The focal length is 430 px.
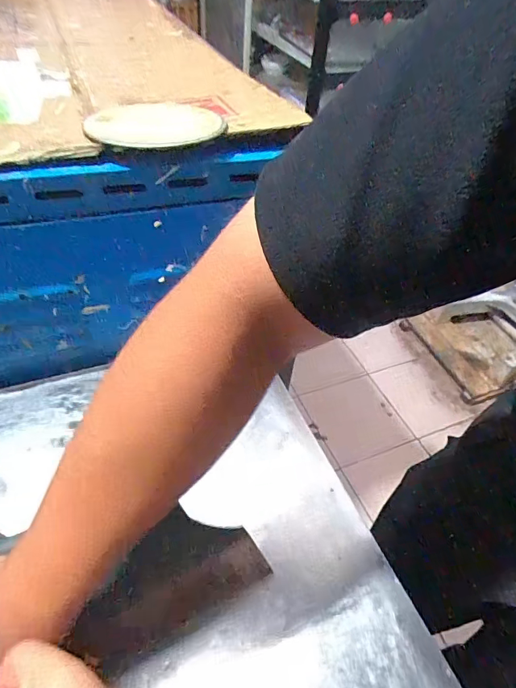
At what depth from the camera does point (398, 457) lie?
1.431 m

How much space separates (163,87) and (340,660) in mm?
951

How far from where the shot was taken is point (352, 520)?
0.419 m

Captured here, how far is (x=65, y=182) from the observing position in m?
0.379

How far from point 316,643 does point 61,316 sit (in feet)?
1.298

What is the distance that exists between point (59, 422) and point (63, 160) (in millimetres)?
263

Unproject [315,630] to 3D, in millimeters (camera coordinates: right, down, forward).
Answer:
(46, 230, 346)

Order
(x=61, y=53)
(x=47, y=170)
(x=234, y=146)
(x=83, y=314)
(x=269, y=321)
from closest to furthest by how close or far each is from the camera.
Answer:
(x=269, y=321) < (x=47, y=170) < (x=234, y=146) < (x=83, y=314) < (x=61, y=53)

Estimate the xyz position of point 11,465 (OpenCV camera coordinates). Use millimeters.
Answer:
(-245, 120, 429)

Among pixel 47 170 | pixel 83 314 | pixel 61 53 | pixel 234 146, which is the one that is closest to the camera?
pixel 47 170

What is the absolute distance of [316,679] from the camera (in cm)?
32.6

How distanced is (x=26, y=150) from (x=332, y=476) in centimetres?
41.2

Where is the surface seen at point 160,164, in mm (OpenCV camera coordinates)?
(-90, -167, 401)

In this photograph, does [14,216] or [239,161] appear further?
[239,161]

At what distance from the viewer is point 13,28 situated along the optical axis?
691 mm

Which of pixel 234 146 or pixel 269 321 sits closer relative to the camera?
pixel 269 321

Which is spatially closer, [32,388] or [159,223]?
[159,223]

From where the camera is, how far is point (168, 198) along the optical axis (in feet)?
1.407

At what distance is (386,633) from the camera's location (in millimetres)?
349

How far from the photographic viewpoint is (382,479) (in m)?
1.418

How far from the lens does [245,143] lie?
1.403 ft

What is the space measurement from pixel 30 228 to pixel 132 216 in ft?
0.302

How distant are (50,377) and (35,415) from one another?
0.180ft
